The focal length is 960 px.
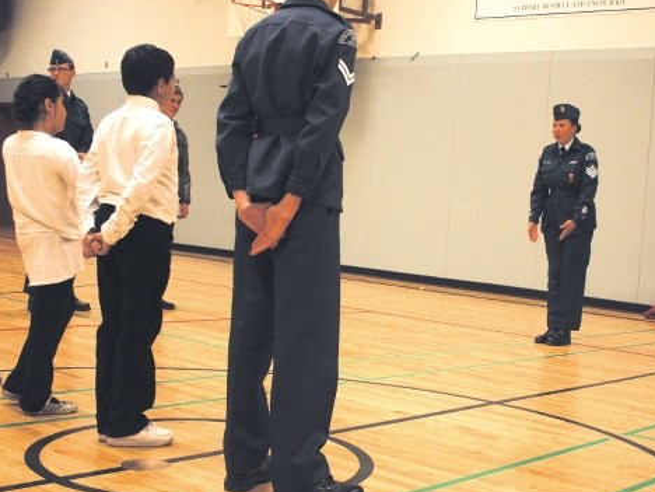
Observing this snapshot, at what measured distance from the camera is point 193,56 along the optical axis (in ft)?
50.0

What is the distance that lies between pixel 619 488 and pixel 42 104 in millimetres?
3027

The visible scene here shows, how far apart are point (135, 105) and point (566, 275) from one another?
4.63 m

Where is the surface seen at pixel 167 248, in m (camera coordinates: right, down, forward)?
(-0.65, 0.01, 3.93)

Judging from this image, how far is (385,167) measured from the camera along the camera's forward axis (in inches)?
501

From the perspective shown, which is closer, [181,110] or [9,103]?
[181,110]

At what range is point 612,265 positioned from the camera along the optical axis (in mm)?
10490

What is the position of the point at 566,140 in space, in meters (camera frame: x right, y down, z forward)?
(1.93, -0.85, 7.66)

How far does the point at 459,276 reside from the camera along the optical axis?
1193 centimetres

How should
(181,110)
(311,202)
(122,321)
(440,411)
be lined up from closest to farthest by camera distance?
(311,202), (122,321), (440,411), (181,110)

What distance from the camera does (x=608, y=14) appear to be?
10.6 m

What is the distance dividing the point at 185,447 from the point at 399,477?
0.90 metres

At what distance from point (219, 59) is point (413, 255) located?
479 cm

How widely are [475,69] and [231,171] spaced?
8857 mm

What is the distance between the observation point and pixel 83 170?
3.97m

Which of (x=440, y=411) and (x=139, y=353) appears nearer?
(x=139, y=353)

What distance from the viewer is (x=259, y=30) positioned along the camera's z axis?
3209 millimetres

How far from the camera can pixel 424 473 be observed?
3.74m

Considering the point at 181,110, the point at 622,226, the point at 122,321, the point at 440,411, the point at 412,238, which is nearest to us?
the point at 122,321

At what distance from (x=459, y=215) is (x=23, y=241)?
808 centimetres

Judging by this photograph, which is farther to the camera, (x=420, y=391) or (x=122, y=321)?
(x=420, y=391)

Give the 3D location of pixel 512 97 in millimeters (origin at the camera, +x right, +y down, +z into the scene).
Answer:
(2197, -1758, 11248)

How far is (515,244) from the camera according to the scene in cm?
1131
